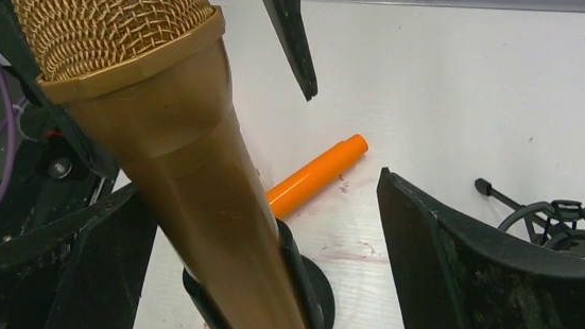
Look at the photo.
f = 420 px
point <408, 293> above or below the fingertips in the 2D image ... Below
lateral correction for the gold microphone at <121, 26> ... Left
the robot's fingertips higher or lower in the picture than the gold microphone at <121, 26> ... Lower
